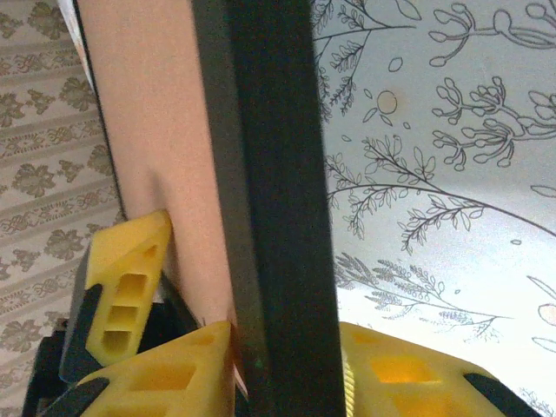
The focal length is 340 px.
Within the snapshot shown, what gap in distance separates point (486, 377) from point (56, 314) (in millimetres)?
836

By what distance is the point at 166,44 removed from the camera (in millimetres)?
94

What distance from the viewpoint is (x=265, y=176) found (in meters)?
0.05

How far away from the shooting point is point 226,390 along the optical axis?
0.230 feet

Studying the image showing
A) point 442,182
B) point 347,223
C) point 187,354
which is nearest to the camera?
point 187,354

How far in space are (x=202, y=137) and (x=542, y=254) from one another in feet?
0.35

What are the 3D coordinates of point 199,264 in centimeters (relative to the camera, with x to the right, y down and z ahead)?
(-2.7, 1.9, 11.2)

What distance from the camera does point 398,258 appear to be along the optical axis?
0.15m

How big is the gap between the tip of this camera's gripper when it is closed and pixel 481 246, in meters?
0.08

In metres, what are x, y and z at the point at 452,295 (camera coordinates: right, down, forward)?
(0.069, 0.035, 0.136)

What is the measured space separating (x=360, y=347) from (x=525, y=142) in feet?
0.24

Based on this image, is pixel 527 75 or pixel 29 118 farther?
pixel 29 118

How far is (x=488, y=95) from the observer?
9.8cm

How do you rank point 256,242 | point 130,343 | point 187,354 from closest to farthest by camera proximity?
point 256,242, point 187,354, point 130,343

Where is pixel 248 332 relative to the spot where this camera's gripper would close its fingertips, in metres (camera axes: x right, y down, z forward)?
(-0.007, -0.013, -0.033)

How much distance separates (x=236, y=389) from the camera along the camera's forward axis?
0.278 feet

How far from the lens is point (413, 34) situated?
0.11m

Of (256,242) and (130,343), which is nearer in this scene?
(256,242)

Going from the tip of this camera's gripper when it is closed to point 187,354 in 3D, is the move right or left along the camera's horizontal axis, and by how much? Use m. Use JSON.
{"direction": "left", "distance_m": 0.021}

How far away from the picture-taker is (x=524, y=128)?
9.4 centimetres

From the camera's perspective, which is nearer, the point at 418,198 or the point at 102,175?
the point at 418,198

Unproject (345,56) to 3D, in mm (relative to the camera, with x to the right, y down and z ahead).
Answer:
(26, -60, 135)

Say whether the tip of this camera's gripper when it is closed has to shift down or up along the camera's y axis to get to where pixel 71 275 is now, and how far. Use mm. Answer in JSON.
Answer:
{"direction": "down", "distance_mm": 107}

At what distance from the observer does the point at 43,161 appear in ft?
2.19

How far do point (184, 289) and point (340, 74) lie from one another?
0.372 ft

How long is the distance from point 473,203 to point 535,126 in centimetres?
3.1

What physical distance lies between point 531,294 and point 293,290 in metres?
0.10
